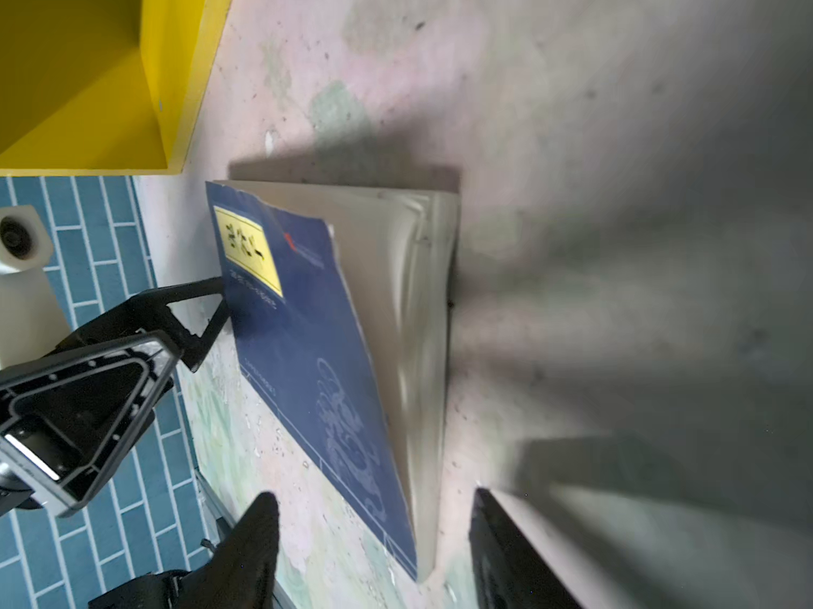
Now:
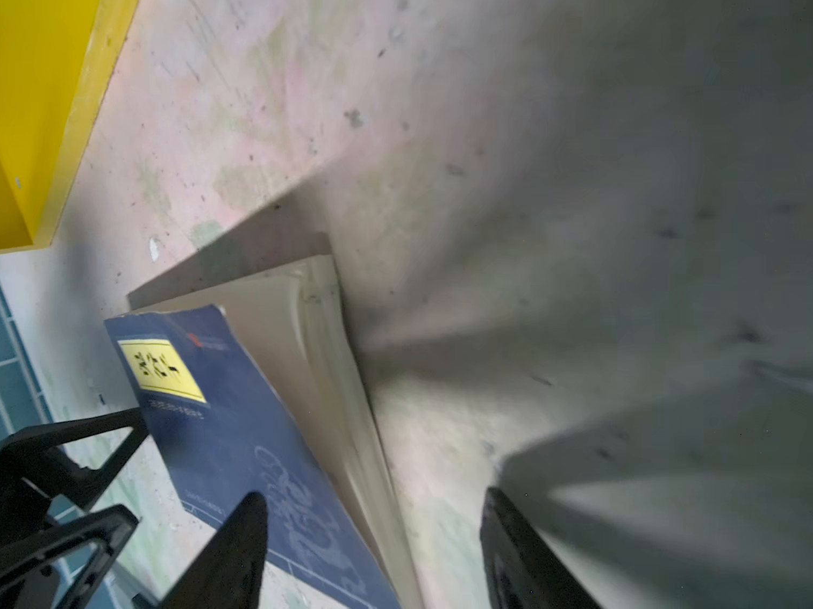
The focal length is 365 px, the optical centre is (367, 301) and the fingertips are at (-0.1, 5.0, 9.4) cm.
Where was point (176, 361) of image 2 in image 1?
[263, 248]
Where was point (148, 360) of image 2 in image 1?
[238, 235]
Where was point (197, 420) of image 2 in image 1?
[269, 307]
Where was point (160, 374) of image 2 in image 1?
[246, 252]
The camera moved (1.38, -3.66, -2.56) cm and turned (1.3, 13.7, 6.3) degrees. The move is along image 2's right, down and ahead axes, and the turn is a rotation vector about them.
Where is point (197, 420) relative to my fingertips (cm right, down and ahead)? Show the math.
Match in image 1: (269, 307)
Lens distortion: small
Without the rotation = (269, 307) rotated by (-1.3, -13.7, -6.3) degrees = (169, 333)
Parallax in y = 333 - 420 = -87 px
Pixels from centre = 333 - 301 = 32 px
Depth = (focal length * move down - pixels from centre * move ahead) / parallax = (365 * (-3.66) - 32 * (-2.56)) / (-87) = (-1335.9 - (-81.92)) / (-87) = -1253.98 / (-87) = 14.4 cm
Right of the camera ≈ -6.8 cm
Down from the camera ≈ 4.4 cm
Offset = (right, down, depth) - fingertips = (-6.8, 4.4, 14.4) - (-0.1, 5.0, 9.4) = (-6.7, -0.6, 5.0) cm
If I closed now, would that point be between the fingertips? no
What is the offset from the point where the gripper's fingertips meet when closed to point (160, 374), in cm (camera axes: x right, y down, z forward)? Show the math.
Match in image 1: (246, 252)
Lens distortion: small, but non-square pixels can throw off triangulation
Depth by eye ≈ 16.0 cm
Right of the camera ≈ -9.1 cm
Down from the camera ≈ 3.0 cm
Offset = (right, down, depth) - fingertips = (-9.1, 3.0, 16.0) - (-0.1, 5.0, 9.4) = (-9.0, -2.0, 6.6) cm
If I closed now, would that point be between the fingertips? no
